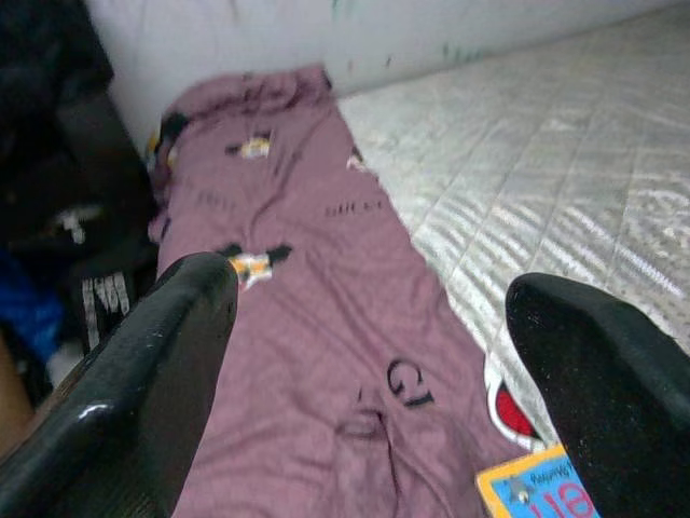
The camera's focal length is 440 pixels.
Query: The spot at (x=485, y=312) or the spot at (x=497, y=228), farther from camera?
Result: the spot at (x=497, y=228)
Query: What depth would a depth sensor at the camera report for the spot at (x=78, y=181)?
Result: 93.2 cm
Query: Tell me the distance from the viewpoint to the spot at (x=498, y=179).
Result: 79.4 cm
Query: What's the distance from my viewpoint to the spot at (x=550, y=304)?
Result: 8.3 cm
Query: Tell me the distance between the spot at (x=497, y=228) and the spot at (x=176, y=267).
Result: 65.3 cm
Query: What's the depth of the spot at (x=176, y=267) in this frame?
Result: 9.2 cm
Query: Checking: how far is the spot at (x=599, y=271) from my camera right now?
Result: 57.1 cm
